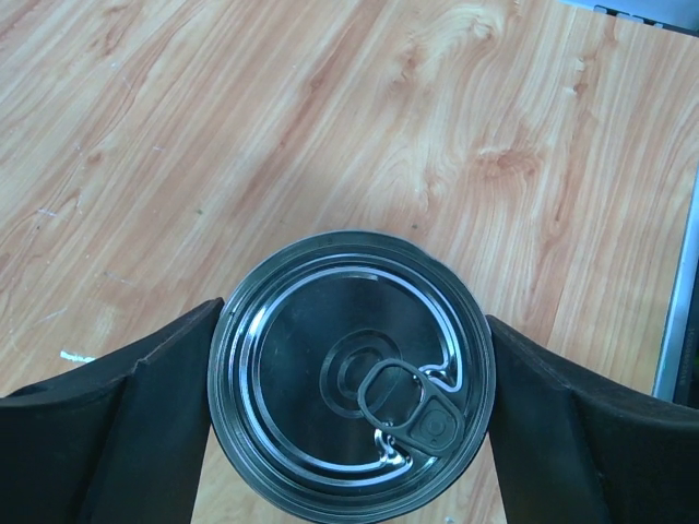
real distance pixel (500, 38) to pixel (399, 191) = 15 cm
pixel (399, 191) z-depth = 27 cm
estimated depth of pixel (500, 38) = 31 cm
